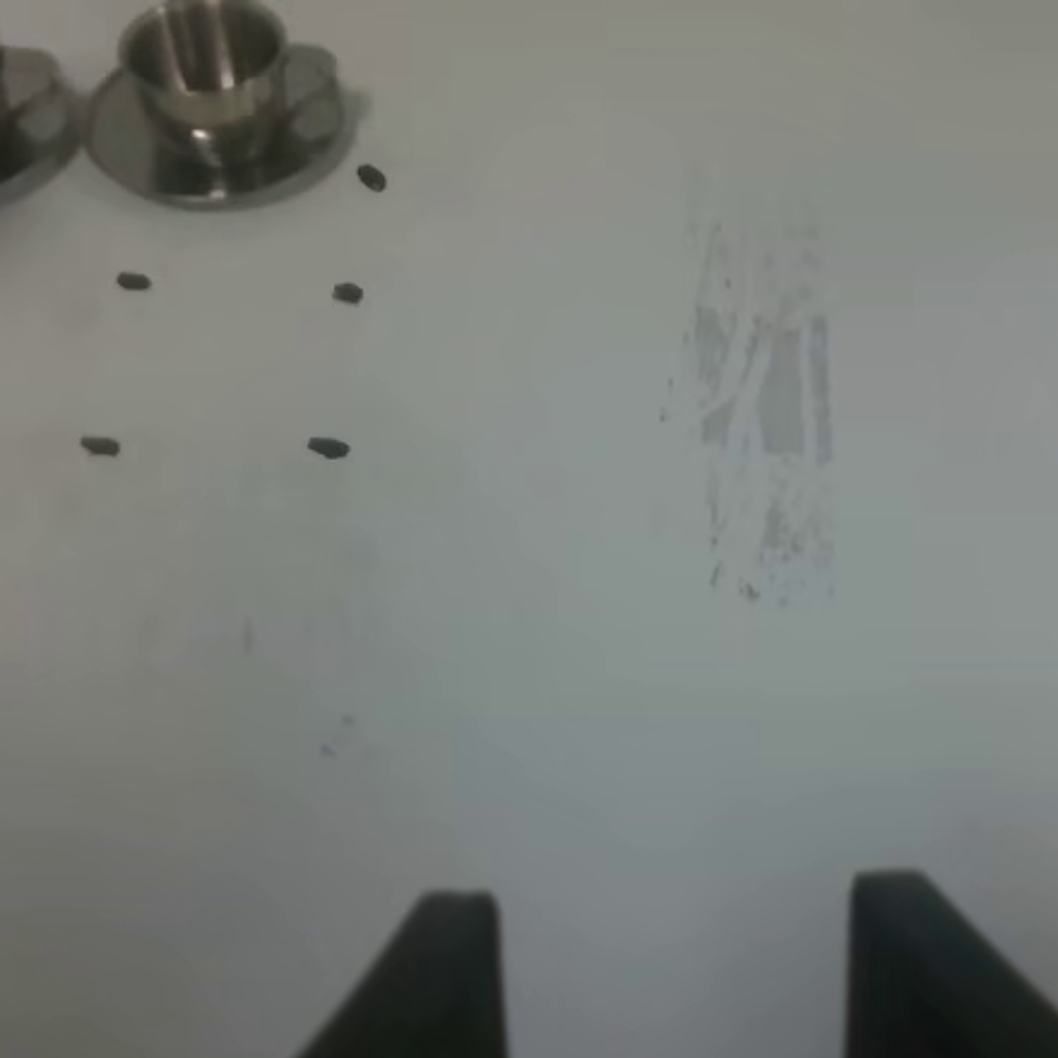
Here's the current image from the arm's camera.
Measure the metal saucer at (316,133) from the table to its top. 1.7 cm
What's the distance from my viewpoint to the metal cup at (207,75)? 53.3 cm
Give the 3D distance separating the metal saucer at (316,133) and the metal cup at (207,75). 4.4 cm
